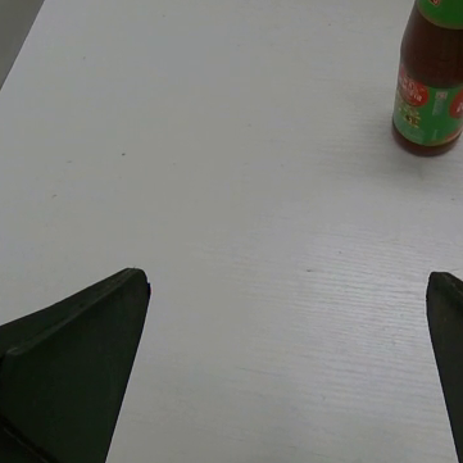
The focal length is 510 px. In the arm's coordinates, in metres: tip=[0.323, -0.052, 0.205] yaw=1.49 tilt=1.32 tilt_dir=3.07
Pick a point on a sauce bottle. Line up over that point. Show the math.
Sauce bottle: pixel (444, 48)
Spot straight below the gripper: (309, 379)
Gap right in the image ≈ 0.081 m
Gap up in the image ≈ 0.162 m
Image right, in the arm's axes = (cos(yaw), sin(yaw)) = (cos(1.49), sin(1.49)) = (0.081, 0.997)
Image up, in the arm's axes = (-sin(yaw), cos(yaw)) = (-0.997, 0.081)
Move = gap right × image right + gap up × image up = 0.081 × (0.081, 0.997) + 0.162 × (-0.997, 0.081) = (-0.155, 0.094) m
Goal = tip + move = (0.323, -0.052) + (-0.155, 0.094) = (0.168, 0.042) m
Length of the move = √((-0.155)² + 0.094²) = 0.181 m
Lined up to begin with (within 0.02 m)? 0.181 ≥ 0.02, so no
